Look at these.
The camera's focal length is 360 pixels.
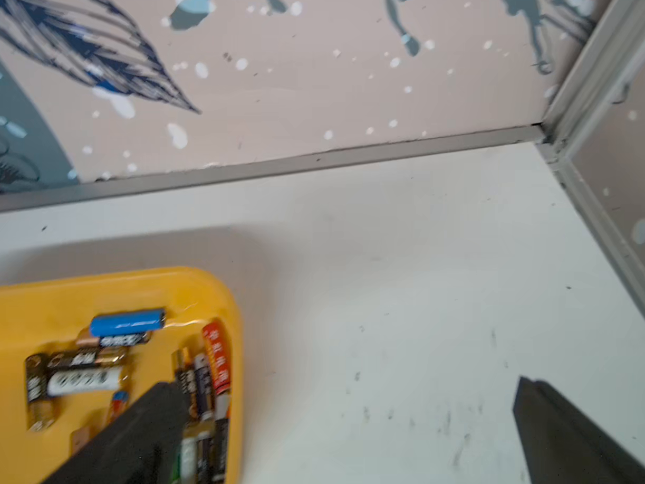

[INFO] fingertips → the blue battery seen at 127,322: 25.7 centimetres
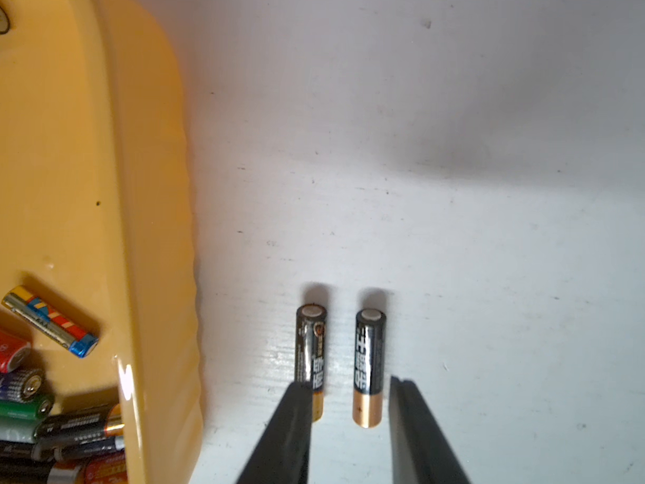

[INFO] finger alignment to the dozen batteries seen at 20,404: left 15.5 centimetres; down 6.9 centimetres
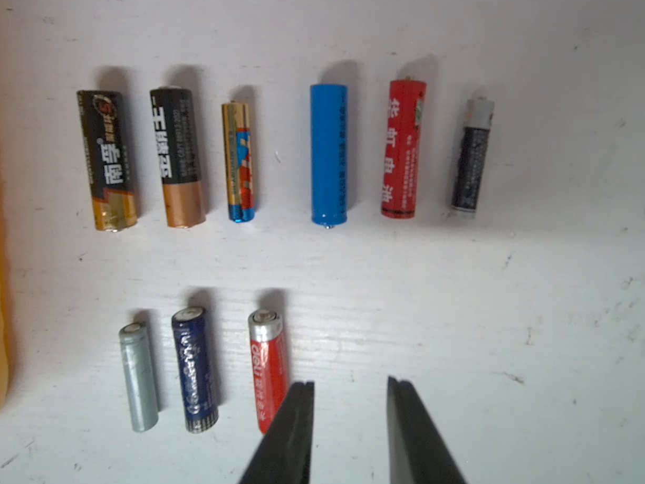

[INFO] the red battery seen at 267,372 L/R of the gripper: left
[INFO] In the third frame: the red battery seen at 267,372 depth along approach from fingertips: 3.6 centimetres
